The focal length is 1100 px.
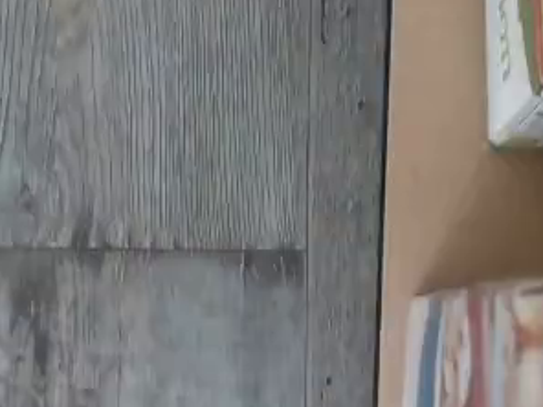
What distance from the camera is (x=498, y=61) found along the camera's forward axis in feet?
0.92

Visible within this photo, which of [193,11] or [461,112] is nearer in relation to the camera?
[461,112]

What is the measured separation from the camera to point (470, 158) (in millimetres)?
316

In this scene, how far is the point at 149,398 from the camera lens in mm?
397

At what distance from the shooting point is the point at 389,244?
318 mm

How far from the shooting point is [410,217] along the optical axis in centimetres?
31.7

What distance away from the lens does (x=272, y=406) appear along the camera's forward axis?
0.39 m

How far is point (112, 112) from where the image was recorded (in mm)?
410

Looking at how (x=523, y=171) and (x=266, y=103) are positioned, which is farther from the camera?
(x=266, y=103)

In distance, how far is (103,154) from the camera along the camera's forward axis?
1.342 feet

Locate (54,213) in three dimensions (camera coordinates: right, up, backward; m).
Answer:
(-0.077, -0.004, -0.408)

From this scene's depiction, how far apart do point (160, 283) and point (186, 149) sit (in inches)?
1.93

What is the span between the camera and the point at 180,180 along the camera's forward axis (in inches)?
15.96

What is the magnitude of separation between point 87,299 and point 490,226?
15.9 cm

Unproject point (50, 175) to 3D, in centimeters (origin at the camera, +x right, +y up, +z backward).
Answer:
(-7.8, 1.0, -41.0)

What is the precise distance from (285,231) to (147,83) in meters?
0.07

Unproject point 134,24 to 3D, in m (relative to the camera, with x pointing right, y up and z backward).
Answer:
(-0.048, 0.064, -0.413)

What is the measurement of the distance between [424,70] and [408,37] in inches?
0.43

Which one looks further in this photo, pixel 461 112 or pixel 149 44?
pixel 149 44

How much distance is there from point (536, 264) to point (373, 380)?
0.10 m

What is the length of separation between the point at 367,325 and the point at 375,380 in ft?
0.07
